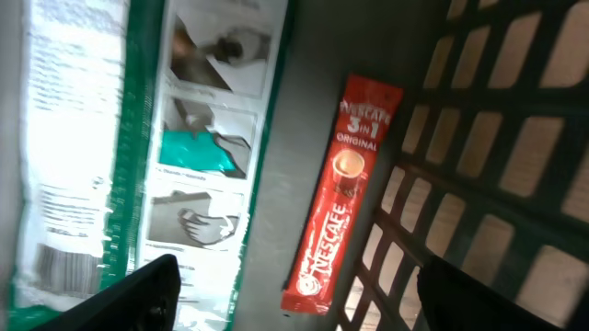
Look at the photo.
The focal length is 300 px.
the red packet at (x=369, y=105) horizontal side vs hand:
Right
the barcode horizontal side vs hand:
Left
the red packet offset from the fingertips along pointing direction:
105 millimetres
up/down move to align with the red packet (tool frame):
26 millimetres up
gripper advance to level with the barcode:
65 millimetres
Image vertical correction to aim the gripper at the barcode:
Down
